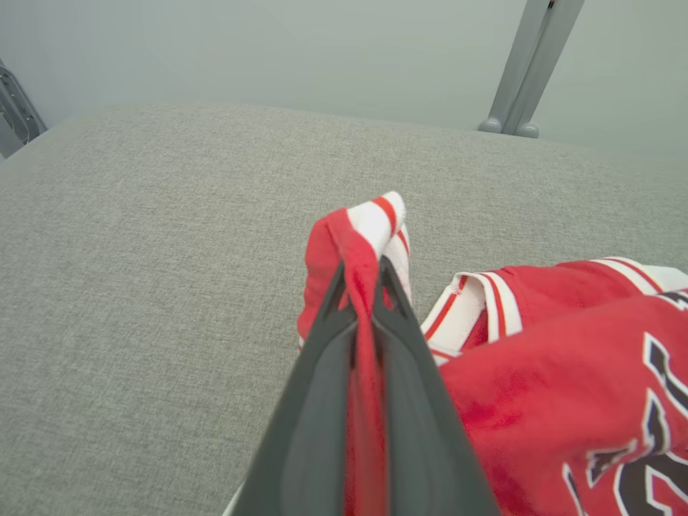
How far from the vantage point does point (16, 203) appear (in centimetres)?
25.4

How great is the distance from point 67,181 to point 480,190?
1.039 ft

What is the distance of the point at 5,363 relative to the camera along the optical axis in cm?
17.5

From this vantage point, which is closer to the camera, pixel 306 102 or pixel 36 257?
pixel 36 257

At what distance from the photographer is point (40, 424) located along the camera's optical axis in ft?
0.517

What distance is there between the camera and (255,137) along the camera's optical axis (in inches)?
11.84

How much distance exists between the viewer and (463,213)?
242 millimetres

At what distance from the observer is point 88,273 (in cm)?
20.8

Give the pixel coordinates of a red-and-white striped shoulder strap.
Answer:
(359,226)

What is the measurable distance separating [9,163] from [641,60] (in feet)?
2.605

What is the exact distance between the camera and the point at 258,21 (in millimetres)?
545

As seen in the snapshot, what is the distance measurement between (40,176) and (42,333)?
0.161 m

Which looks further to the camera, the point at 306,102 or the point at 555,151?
the point at 306,102

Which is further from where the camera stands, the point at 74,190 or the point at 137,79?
the point at 137,79

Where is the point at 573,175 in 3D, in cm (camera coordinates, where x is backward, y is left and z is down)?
(-28.3, -19.4, -7.0)

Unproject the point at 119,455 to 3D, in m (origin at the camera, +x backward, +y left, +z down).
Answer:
(-0.150, 0.096, 0.085)

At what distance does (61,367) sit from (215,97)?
61.5 centimetres

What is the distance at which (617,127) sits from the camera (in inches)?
22.31
